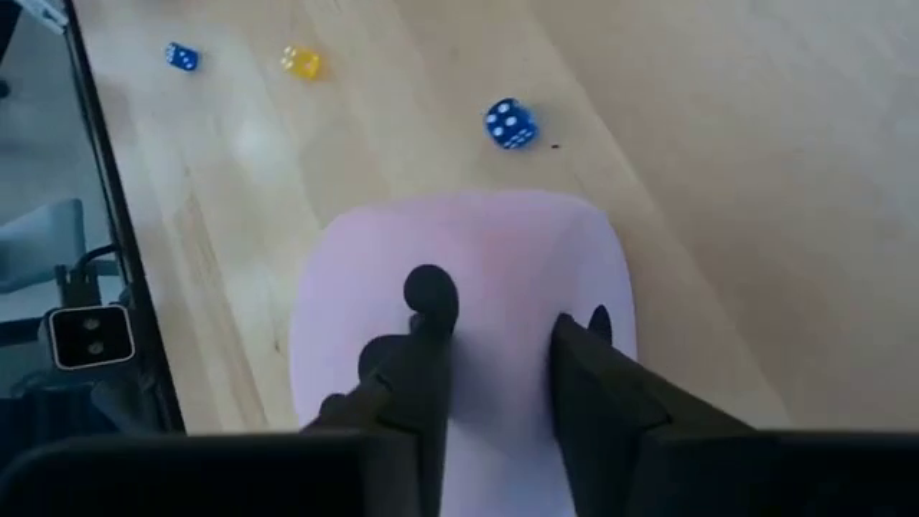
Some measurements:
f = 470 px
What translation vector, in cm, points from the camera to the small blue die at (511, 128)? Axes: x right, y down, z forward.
(1.9, -4.4, 16.2)
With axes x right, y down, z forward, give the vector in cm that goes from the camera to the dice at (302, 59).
(-7.5, -9.5, 22.5)
